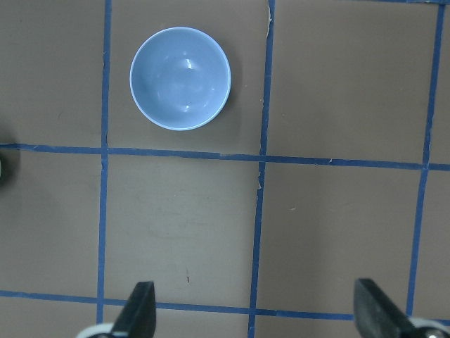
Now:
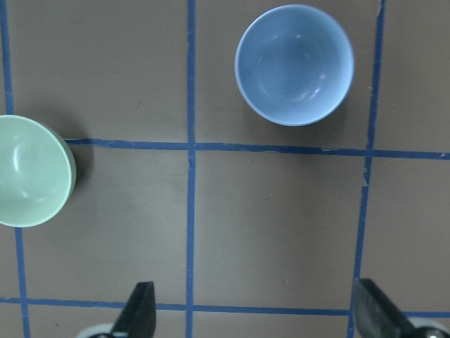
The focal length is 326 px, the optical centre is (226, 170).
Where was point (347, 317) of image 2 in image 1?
[248, 315]
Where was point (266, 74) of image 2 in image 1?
[165, 88]
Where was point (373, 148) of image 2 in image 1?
[266, 154]
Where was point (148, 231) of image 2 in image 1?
[65, 227]
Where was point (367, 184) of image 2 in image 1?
[261, 187]
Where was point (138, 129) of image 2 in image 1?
[58, 135]
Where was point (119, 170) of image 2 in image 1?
[41, 170]
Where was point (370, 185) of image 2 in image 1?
[264, 188]
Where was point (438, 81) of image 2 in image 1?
[321, 94]
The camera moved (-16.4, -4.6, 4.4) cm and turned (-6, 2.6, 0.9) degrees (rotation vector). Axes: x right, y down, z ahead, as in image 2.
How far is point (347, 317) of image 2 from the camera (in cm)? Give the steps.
In image 1: (248, 315)
Lens distortion: small
Without the rotation = (248, 315) rotated by (6, -2.6, -0.9) degrees = (235, 275)
Parallax in x = 235 − 347 = -112 px
Pixels from centre = 235 − 226 = 9 px
Depth = (focal length × move right − pixels from centre × move ahead) / parallax = (326 × (-16.4) − 9 × 4.4) / (-112) = (-5346.4 − 39.6) / (-112) = -5386 / (-112) = 48.1 cm
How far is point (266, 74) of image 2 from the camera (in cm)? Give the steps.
In image 1: (165, 88)
Lens distortion: small
Without the rotation = (165, 88) rotated by (6, -2.6, -0.9) degrees = (146, 51)
Parallax in x = 146 − 266 = -120 px
Pixels from centre = 146 − 226 = -80 px
Depth = (focal length × move right − pixels from centre × move ahead) / parallax = (326 × (-16.4) − (-80) × 4.4) / (-120) = (-5346.4 − (-352)) / (-120) = -4994.4 / (-120) = 41.6 cm
